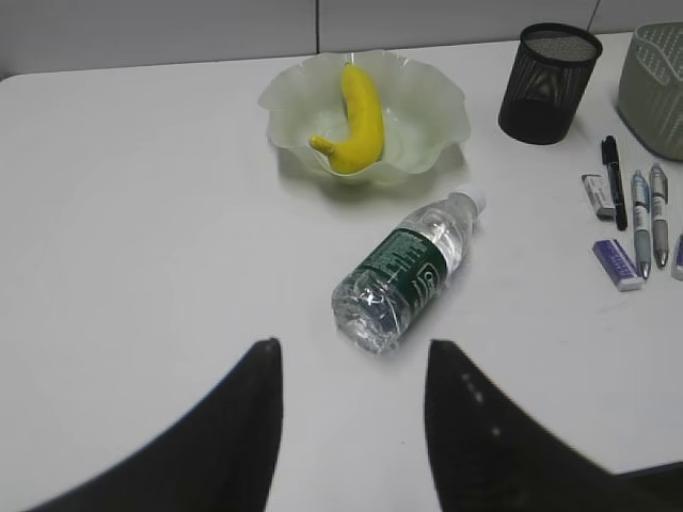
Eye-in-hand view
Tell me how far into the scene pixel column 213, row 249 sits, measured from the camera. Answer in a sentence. From the lens, pixel column 213, row 249 is about 46.3 centimetres away.
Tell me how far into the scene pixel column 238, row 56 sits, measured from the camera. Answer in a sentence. From the lens, pixel column 238, row 56 is about 67.6 centimetres away.
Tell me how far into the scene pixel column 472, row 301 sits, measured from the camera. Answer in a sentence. From the lens, pixel column 472, row 301 is about 43.2 centimetres away.
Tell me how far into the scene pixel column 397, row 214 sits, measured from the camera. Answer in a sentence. From the lens, pixel column 397, row 214 is about 49.7 centimetres away.
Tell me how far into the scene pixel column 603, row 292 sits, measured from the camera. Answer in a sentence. From the lens, pixel column 603, row 292 is about 44.3 centimetres away.
